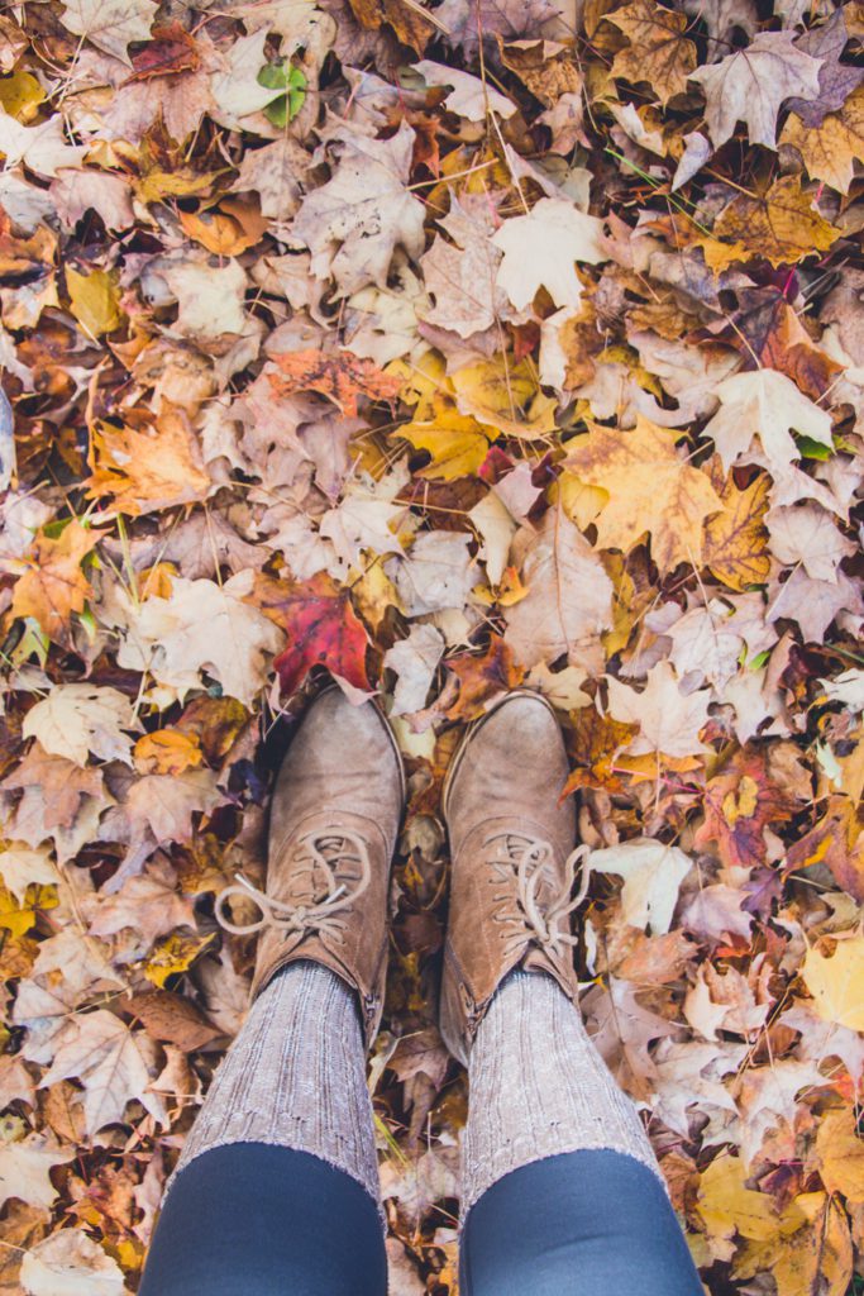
> What does the brown leather boot located at (505, 861) measure across? Answer in a sentence.
The width across the brown leather boot located at (505, 861) works out to 89 mm.
> Please, the length of the brown leather boot located at (505, 861)? Answer in a sentence.
The physical length of the brown leather boot located at (505, 861) comes to roughly 272 mm.
> Figure out the length of the brown dry leaf located at (559, 598). Answer in a sentence.
Measured along its longest side, the brown dry leaf located at (559, 598) is about 101 mm.
> Tell me how wide the brown dry leaf located at (559, 598) is. Answer in a sentence.
The span of the brown dry leaf located at (559, 598) from edge to edge is 70 mm.
> How long is the maple leaf located at (363, 211), as best you can tell? Answer in a sentence.
The overall length of the maple leaf located at (363, 211) works out to 120 mm.
> How long is the lace bow located at (319, 909), measured along its longest visible side? Answer in a sentence.
The length of the lace bow located at (319, 909) is about 111 mm.
> Depth check: which is nearer the camera, the knitted sock located at (294, 1077) or the lace bow located at (319, 909)? Answer in a sentence.
Between the knitted sock located at (294, 1077) and the lace bow located at (319, 909), the lens is nearest to the knitted sock.
